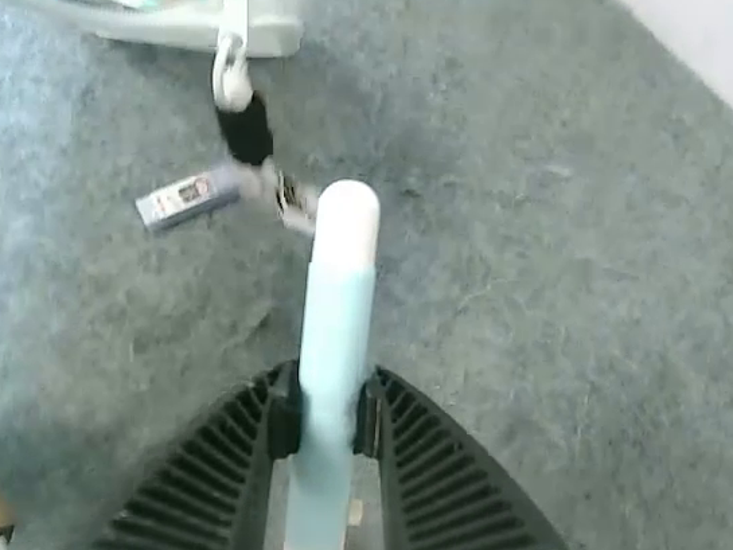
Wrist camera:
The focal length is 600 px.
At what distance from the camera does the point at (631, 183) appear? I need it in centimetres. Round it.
41 cm
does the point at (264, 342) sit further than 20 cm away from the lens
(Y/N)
Y
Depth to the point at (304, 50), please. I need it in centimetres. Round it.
42 cm
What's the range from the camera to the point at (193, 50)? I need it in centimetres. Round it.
41 cm
